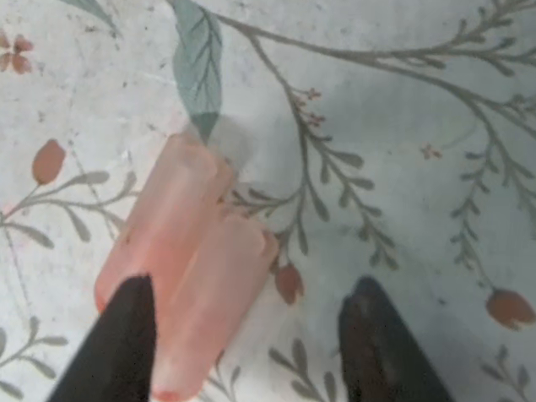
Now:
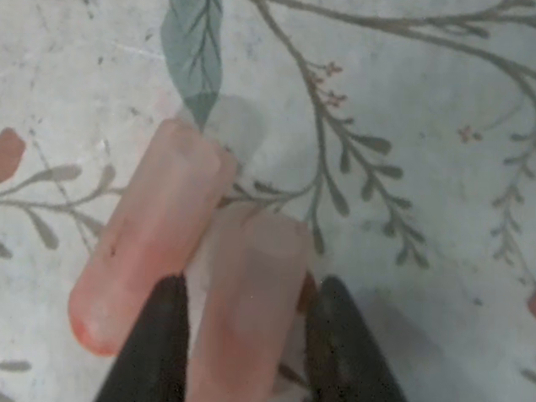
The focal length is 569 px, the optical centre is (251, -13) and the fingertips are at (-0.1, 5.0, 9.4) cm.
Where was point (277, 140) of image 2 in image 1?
[267, 154]
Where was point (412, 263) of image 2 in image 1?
[383, 264]
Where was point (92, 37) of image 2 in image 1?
[118, 65]
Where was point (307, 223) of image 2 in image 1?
[292, 227]
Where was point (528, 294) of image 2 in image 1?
[486, 296]
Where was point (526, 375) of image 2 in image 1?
[487, 370]
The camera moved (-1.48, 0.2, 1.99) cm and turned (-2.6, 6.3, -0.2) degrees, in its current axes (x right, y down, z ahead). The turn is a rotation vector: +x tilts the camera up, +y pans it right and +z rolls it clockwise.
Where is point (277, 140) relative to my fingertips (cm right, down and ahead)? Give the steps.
In image 1: (267, 154)
Lens distortion: small
Corrected for the turn = (267, 154) rotated by (2.6, -6.3, 0.2) degrees = (204, 127)
Shift in x = 204 - 277 = -73 px
Pixels from centre = 204 - 251 = -47 px
Depth = (focal length * move right - pixels from centre * move ahead) / shift = (569 * (-1.48) - (-47) * 1.99) / (-73) = (-842.12 - (-93.53)) / (-73) = -748.59 / (-73) = 10.3 cm
Right of the camera = (x - centre x) * depth / focal length = (277 - 251) * 10.3 / 569 = 0.5 cm
Down from the camera = (y - centre y) * depth / focal length = (140 - (-13)) * 10.3 / 569 = 2.8 cm
From the fingertips = (right, down, depth) - fingertips = (0.5, 2.8, 10.3) - (-0.1, 5.0, 9.4) = (0.6, -2.2, 0.9) cm
Between the fingers? no
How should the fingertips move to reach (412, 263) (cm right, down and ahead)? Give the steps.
In image 1: (383, 264)
Lens distortion: small
Corrected for the turn = (383, 264) rotated by (2.6, -6.3, 0.2) degrees = (316, 228)
Shift in x = 316 - 412 = -96 px
Pixels from centre = 316 - 251 = 65 px
Depth = (focal length * move right - pixels from centre * move ahead) / shift = (569 * (-1.48) - 65 * 1.99) / (-96) = (-842.12 - 129.35) / (-96) = -971.47 / (-96) = 10.1 cm
Right of the camera ≈ 2.9 cm
Down from the camera ≈ 4.6 cm
From the fingertips = (right, down, depth) - fingertips = (2.9, 4.6, 10.1) - (-0.1, 5.0, 9.4) = (3.0, -0.4, 0.7) cm
Between the fingers? maybe
